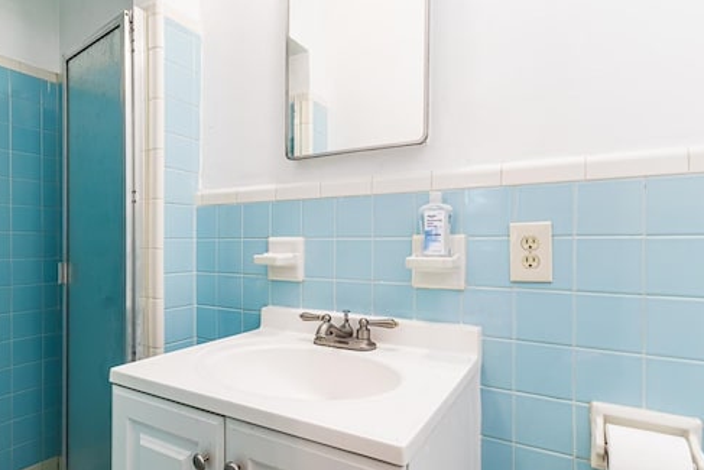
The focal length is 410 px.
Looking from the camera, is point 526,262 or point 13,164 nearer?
point 526,262

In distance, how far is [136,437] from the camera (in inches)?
30.6

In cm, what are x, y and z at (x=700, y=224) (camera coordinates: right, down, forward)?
(62, -2, 76)

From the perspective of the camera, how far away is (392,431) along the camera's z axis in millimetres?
551

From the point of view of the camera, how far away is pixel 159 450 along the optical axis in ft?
2.43

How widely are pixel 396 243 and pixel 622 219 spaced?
0.47 meters

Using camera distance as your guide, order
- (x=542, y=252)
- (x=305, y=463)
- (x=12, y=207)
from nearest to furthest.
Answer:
(x=305, y=463)
(x=542, y=252)
(x=12, y=207)

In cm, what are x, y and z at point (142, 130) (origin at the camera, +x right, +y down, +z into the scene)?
(-66, -33, 127)

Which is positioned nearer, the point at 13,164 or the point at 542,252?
the point at 542,252

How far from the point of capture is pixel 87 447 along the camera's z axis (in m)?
1.43

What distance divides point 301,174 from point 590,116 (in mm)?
715

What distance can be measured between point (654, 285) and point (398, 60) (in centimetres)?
75

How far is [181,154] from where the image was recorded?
1.32m

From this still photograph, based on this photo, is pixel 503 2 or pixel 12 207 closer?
pixel 503 2

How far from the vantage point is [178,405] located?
0.72 m

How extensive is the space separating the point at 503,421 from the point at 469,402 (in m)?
0.11

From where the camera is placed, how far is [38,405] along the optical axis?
1704 mm

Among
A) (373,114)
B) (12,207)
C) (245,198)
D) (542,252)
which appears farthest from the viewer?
(12,207)

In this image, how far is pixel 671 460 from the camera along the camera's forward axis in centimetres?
68

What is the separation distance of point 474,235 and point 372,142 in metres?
0.36

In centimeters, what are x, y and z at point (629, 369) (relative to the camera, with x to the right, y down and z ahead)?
(53, 26, 80)

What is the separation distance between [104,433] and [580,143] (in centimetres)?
165

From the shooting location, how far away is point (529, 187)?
0.89 metres
